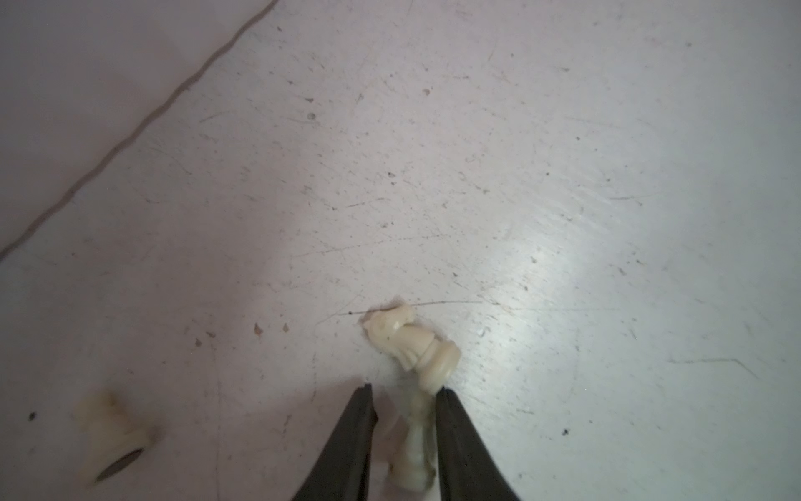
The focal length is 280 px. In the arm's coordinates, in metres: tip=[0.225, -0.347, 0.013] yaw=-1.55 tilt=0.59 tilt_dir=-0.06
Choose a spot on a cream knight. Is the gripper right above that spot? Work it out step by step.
Cream knight: pixel (410, 342)
Where the gripper would land: (401, 400)
Offset right in the picture ≈ 0.002 m
Offset up in the picture ≈ 0.020 m
Picture right, in the arm's axes = (cos(yaw), sin(yaw)) = (cos(-1.55), sin(-1.55)) = (0.021, -1.000)
Picture up, in the arm's axes = (-sin(yaw), cos(yaw)) = (1.000, 0.021)
Move = offset right · picture right + offset up · picture up = 0.002 · (0.021, -1.000) + 0.020 · (1.000, 0.021) = (0.020, -0.002) m
Target = tip + move = (0.225, -0.347) + (0.020, -0.002) = (0.245, -0.349) m
Distance to move = √(0.020² + (-0.002)²) = 0.02010 m
Lined up (within 0.02 m)? 0.02010 ≥ 0.02, so no
